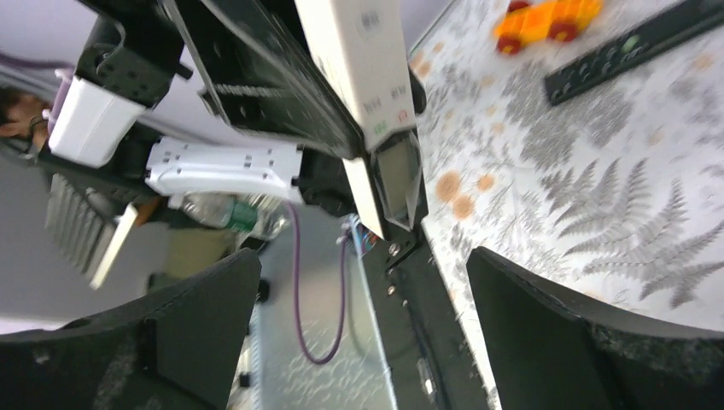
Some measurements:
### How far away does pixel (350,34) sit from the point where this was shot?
That's 12.3 cm.

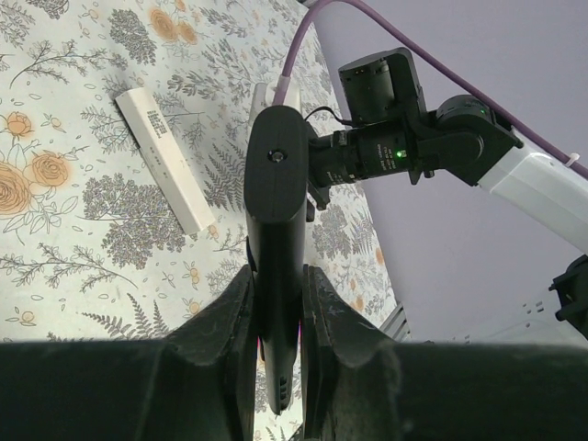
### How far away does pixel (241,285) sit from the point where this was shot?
That's 11.6 cm.

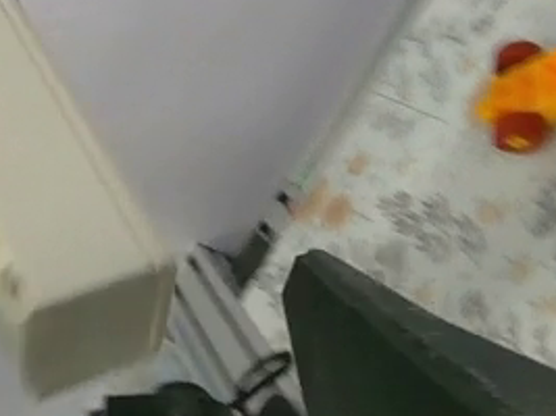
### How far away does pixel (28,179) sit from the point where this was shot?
That's 12.3 cm.

